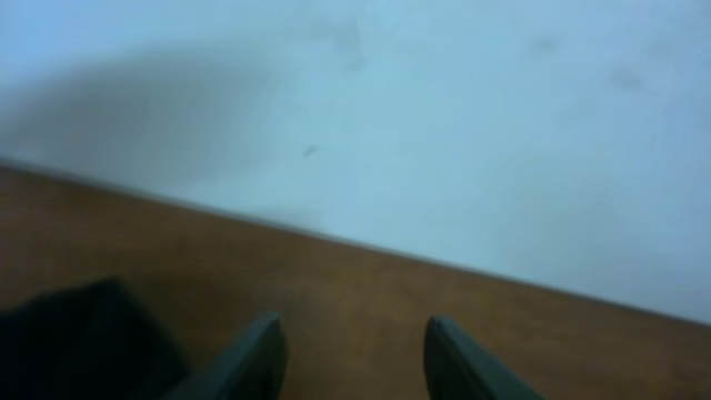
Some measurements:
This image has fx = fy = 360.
**How much do I need to move up or down, in my own frame, to center the gripper on the shirt at pixel 77,345?
A: 3 cm up
B: 3 cm down**
B: 3 cm down

**How much do the fingers need to go left or right to get in line with the shirt at pixel 77,345?
A: 10 cm right
B: 10 cm left**
B: 10 cm left

